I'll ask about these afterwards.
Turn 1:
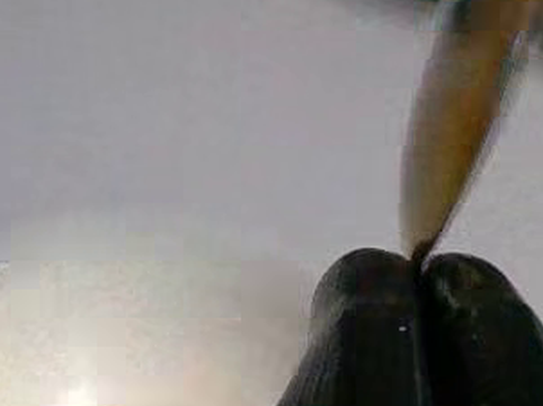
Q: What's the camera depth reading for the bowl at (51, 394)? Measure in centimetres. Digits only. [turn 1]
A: 21.7
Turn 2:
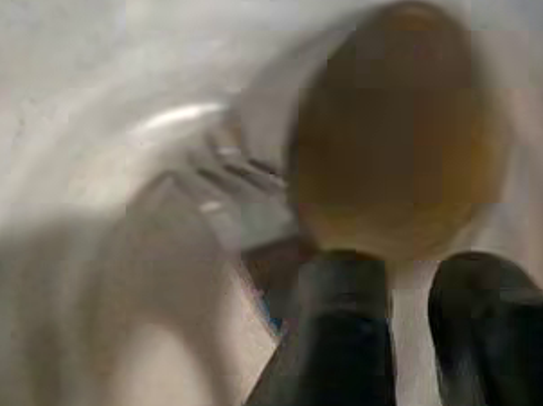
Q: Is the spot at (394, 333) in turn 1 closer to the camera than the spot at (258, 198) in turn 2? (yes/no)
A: Yes
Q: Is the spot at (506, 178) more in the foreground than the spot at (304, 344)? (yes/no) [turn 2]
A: No
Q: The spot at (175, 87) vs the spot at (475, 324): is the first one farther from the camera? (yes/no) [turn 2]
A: Yes
